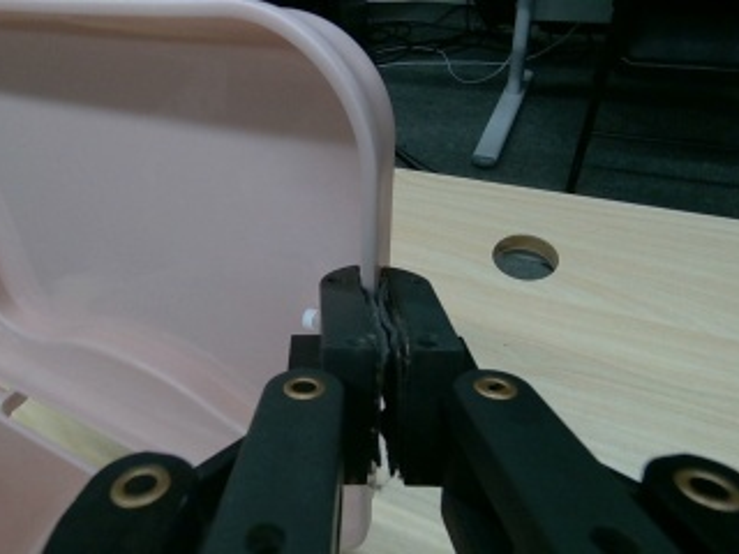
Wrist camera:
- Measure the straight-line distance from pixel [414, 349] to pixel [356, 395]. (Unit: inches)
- 0.5 inches
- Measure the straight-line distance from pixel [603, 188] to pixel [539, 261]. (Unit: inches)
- 43.7 inches
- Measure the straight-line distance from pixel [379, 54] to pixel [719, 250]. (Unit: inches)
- 70.9 inches
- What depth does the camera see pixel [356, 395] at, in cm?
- 7.8 centimetres
